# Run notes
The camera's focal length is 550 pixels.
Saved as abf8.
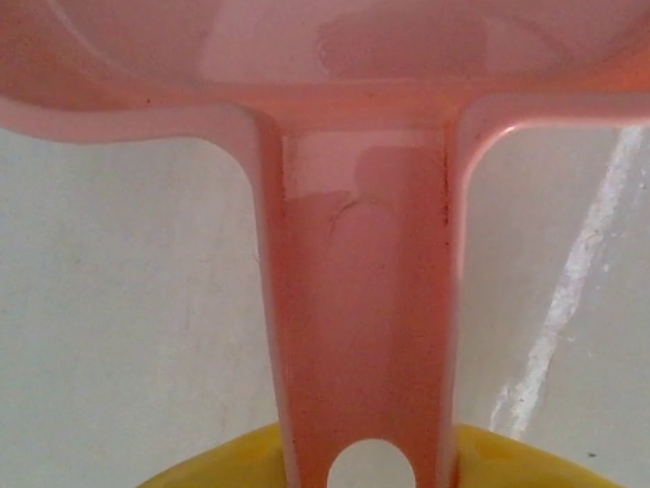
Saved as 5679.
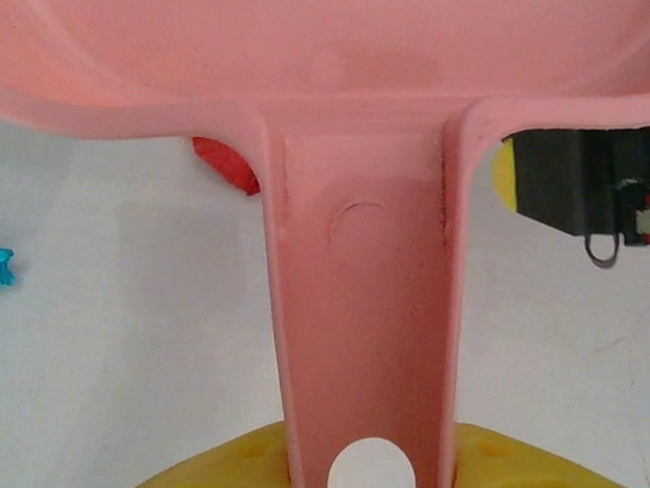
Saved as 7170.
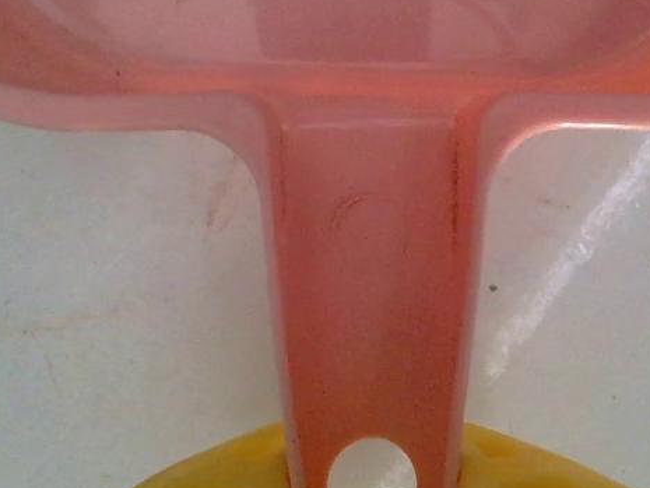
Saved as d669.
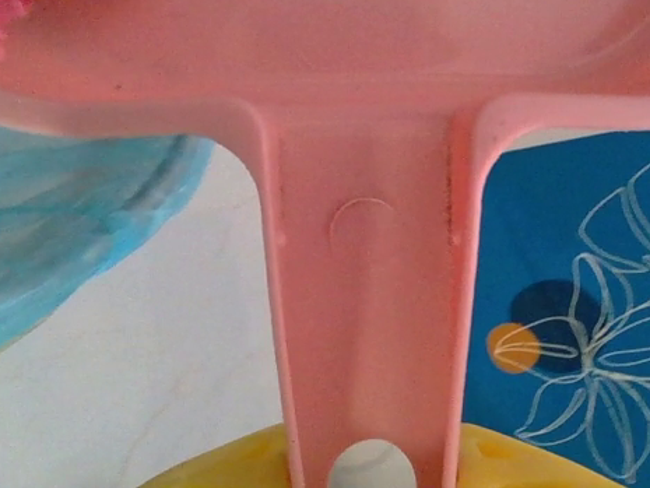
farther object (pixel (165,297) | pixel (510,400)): Pixel (510,400).
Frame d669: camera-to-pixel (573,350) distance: 23.7 inches.
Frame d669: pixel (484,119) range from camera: 2.4 inches.
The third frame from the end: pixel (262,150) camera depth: 2.7 inches.
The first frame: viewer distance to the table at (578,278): 3.9 inches.
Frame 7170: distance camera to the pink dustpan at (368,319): 2.8 inches.
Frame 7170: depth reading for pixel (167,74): 3.7 inches.
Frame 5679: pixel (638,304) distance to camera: 16.8 inches.
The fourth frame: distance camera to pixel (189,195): 7.0 inches.
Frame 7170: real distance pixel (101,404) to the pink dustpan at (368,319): 2.4 inches.
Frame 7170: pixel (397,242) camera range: 2.7 inches.
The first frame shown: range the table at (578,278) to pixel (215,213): 2.7 inches.
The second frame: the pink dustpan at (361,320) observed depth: 3.0 inches.
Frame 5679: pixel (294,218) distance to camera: 2.8 inches.
